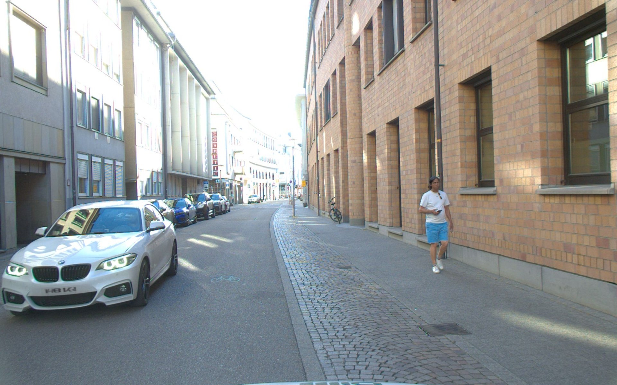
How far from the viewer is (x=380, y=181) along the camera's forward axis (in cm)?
1753

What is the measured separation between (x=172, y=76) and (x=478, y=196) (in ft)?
112

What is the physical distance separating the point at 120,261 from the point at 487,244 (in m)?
6.31

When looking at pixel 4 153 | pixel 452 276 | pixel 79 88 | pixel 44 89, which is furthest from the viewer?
pixel 79 88

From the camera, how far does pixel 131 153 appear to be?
94.6 ft

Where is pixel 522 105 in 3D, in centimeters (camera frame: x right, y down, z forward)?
(324, -125, 803)

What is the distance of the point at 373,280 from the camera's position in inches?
364

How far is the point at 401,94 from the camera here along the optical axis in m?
14.8

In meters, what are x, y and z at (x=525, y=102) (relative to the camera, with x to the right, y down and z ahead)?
(3.26, -1.27, 7.99)

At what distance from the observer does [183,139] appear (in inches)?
1707

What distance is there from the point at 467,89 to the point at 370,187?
9.16m

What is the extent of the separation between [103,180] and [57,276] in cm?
1753

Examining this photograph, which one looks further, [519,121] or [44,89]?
[44,89]

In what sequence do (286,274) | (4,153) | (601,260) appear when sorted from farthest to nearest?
(4,153) → (286,274) → (601,260)

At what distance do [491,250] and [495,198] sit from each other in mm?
907

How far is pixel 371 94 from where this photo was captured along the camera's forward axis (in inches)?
732

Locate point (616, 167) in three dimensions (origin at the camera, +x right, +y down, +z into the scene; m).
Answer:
(3.47, -0.24, 5.95)

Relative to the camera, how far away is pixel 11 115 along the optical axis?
15.2 meters

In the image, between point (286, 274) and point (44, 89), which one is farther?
point (44, 89)

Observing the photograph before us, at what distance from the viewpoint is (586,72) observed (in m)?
7.56

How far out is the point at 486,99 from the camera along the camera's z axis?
1056cm

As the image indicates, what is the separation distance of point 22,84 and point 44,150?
2291 millimetres

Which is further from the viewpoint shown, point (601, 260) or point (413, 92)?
point (413, 92)
